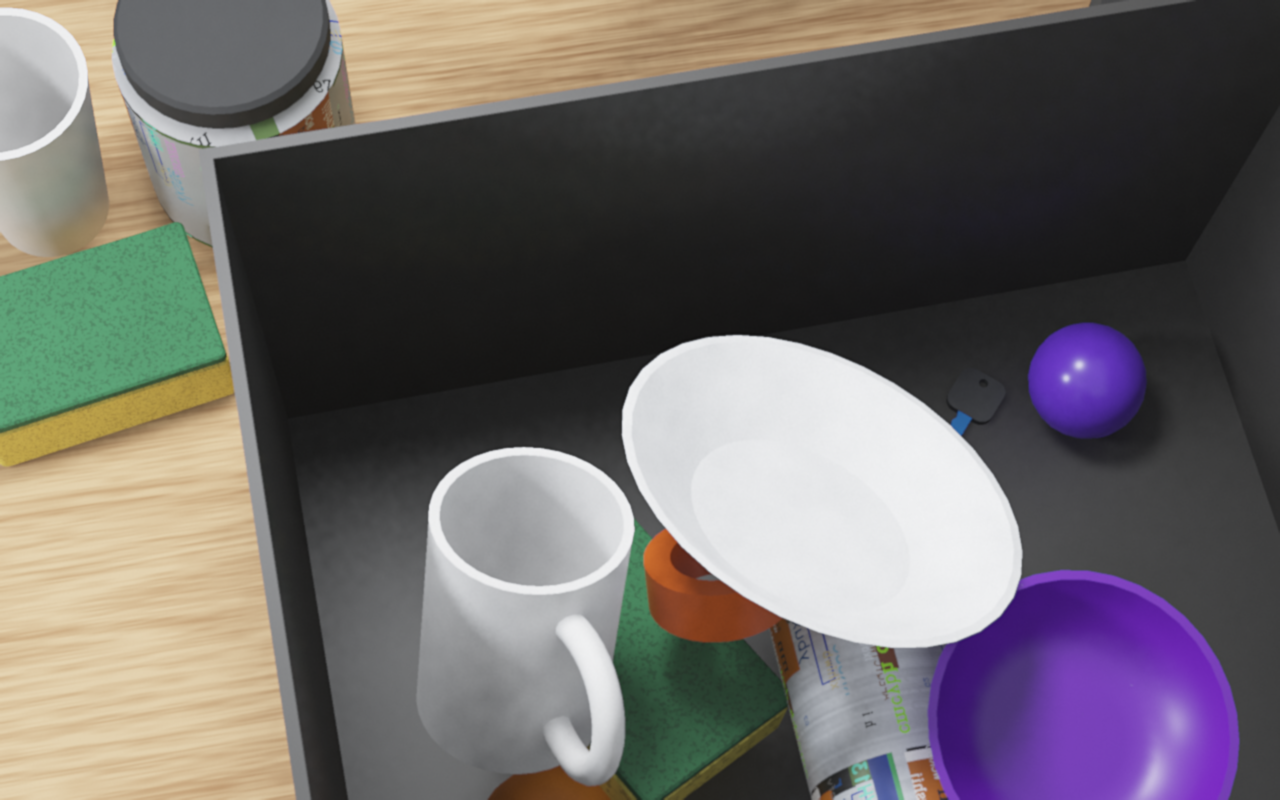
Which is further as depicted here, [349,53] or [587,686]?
[349,53]

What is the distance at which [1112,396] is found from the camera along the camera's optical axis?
2.817ft

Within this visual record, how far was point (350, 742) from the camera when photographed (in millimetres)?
833

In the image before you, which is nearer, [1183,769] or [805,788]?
[1183,769]

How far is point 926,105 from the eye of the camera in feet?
2.471

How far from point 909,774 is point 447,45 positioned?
0.420 meters

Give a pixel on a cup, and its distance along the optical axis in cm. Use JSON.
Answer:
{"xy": [59, 166], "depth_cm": 84.2}

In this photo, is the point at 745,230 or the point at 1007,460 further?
the point at 1007,460

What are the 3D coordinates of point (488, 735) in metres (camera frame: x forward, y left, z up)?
(0.702, 0.050, -0.110)

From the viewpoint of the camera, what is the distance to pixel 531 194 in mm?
752

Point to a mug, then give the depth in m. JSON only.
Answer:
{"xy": [525, 637], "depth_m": 0.669}

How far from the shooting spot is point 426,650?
70.3cm

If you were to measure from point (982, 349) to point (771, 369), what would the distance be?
18.1cm

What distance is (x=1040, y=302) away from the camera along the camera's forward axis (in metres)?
0.920

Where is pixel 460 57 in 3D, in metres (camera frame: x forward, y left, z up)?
(0.960, 0.081, 0.154)

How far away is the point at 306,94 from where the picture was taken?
2.729 feet

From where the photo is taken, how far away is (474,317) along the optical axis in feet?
2.736

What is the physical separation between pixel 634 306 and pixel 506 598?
224mm

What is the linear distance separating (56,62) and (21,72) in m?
0.022
